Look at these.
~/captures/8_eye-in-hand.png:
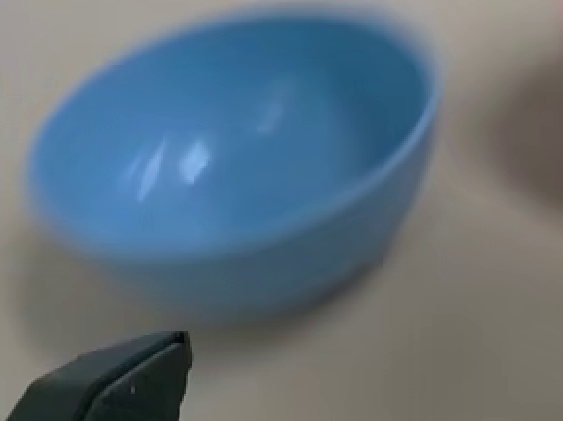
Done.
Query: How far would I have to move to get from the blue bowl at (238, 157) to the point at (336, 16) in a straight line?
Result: 0.067 m
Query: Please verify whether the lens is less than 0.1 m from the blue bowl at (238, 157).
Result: no
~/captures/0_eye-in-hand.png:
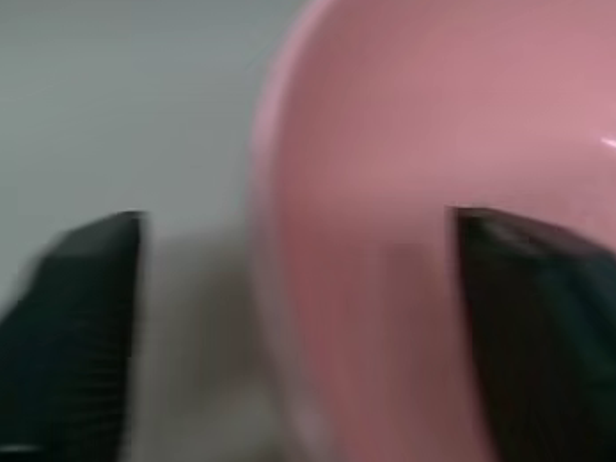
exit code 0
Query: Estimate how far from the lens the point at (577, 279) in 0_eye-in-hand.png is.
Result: 0.076 m
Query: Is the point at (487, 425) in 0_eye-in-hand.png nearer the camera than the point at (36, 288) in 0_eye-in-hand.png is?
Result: no
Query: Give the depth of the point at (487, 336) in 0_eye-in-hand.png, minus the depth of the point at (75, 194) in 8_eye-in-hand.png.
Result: -0.190 m
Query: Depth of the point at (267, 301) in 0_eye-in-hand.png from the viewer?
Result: 0.083 m
